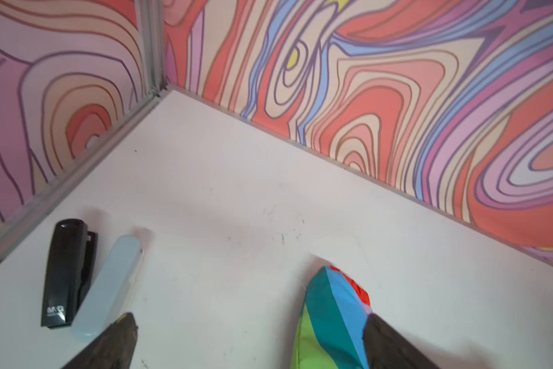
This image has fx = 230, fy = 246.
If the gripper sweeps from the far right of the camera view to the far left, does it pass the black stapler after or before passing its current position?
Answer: after
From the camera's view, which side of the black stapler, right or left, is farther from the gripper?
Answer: left
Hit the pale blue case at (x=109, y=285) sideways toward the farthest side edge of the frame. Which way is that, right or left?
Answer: right
